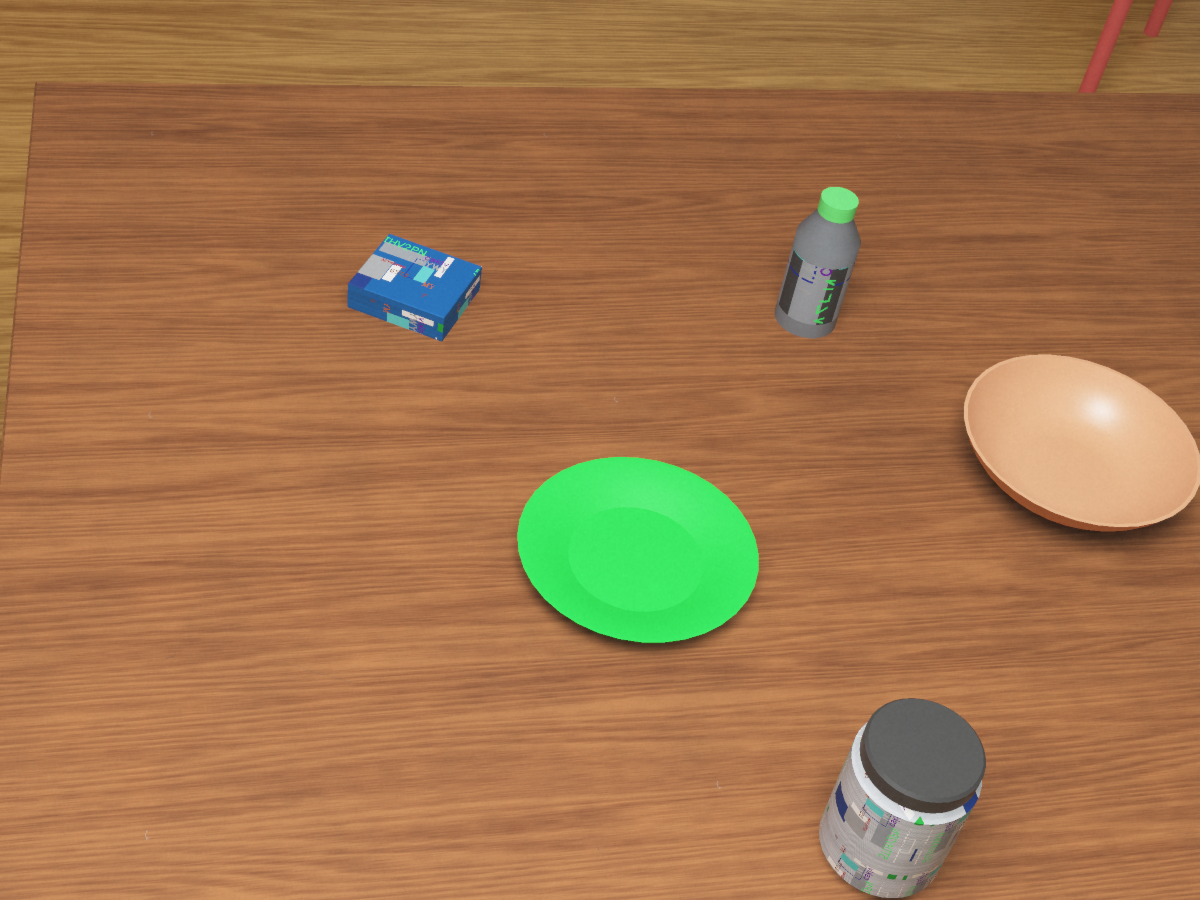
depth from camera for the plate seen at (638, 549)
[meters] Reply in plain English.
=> The plate seen at (638, 549) lies at roughly 1.16 m from the camera.
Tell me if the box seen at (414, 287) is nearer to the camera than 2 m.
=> yep
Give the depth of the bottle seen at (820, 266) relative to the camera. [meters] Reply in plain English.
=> The bottle seen at (820, 266) has a depth from the camera of 1.30 m.
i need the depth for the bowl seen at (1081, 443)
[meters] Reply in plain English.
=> From where the picture was taken, the bowl seen at (1081, 443) is about 1.30 m away.
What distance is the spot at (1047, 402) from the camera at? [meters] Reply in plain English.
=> The estimated depth of the spot at (1047, 402) from the camera is 1.31 m.
